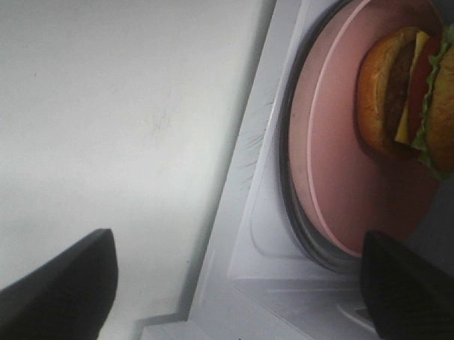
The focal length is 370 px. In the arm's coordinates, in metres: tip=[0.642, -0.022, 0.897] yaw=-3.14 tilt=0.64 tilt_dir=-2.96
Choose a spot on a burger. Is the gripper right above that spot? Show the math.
Burger: pixel (419, 98)
Spot straight below the gripper: (97, 160)
Gap right in the picture ≈ 0.185 m
Gap up in the picture ≈ 0.038 m
Picture right, in the arm's axes = (cos(yaw), sin(yaw)) = (cos(-3.14), sin(-3.14)) = (-1.000, -0.002)
Picture up, in the arm's axes = (-sin(yaw), cos(yaw)) = (0.002, -1.000)
Move = gap right · picture right + gap up · picture up = 0.185 · (-1.000, -0.002) + 0.038 · (0.002, -1.000) = (-0.185, -0.038) m
Target = tip + move = (0.642, -0.022) + (-0.185, -0.038) = (0.457, -0.060) m
Length of the move = √((-0.185)² + (-0.038)²) = 0.189 m
Lined up (within 0.02 m)? 0.189 ≥ 0.02, so no
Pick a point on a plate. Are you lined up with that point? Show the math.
Plate: pixel (337, 165)
Spot straight below the gripper: (97, 160)
Gap right in the picture ≈ 0.170 m
Gap up in the picture ≈ -0.019 m
Picture right, in the arm's axes = (cos(yaw), sin(yaw)) = (cos(-3.14), sin(-3.14)) = (-1.000, -0.002)
Picture up, in the arm's axes = (-sin(yaw), cos(yaw)) = (0.002, -1.000)
Move = gap right · picture right + gap up · picture up = 0.170 · (-1.000, -0.002) + (-0.019) · (0.002, -1.000) = (-0.170, 0.019) m
Target = tip + move = (0.642, -0.022) + (-0.170, 0.019) = (0.472, -0.003) m
Length of the move = √((-0.170)² + 0.019²) = 0.171 m
Lined up (within 0.02 m)? 0.171 ≥ 0.02, so no
